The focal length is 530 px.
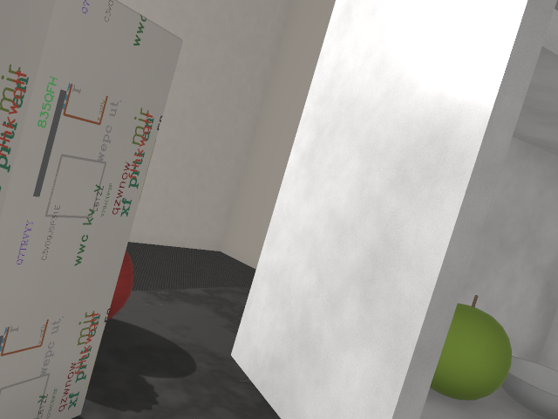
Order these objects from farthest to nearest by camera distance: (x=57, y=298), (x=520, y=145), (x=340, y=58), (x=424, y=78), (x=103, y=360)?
(x=520, y=145), (x=340, y=58), (x=103, y=360), (x=424, y=78), (x=57, y=298)

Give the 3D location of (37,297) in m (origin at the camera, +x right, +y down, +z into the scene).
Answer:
(-0.103, 0.037, 0.226)

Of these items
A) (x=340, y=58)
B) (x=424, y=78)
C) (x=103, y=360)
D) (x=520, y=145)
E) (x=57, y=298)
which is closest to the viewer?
(x=57, y=298)

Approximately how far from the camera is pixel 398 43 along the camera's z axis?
0.318 meters

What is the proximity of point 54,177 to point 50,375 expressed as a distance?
0.319 ft

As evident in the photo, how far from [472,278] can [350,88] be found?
26.4 centimetres

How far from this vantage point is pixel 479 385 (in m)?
0.390

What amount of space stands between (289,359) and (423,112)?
0.177 metres

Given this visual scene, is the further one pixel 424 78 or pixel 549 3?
pixel 424 78

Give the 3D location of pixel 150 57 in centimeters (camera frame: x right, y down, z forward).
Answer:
(-5.9, -7.0, 24.5)

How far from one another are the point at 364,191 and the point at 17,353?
0.198 meters

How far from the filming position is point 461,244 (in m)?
0.254

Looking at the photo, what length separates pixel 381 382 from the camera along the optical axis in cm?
26.8

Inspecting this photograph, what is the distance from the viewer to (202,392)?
34.5cm

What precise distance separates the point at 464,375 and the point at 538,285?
22.8cm

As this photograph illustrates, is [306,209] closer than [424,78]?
No

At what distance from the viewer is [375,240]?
0.974 feet

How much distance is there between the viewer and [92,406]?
290 millimetres

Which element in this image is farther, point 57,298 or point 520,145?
point 520,145

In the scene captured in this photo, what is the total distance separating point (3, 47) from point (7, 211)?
0.062 meters

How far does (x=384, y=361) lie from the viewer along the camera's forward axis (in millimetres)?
270

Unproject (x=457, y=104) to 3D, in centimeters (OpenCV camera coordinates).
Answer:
(8.9, -5.2, 26.5)

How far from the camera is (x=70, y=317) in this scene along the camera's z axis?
248 millimetres
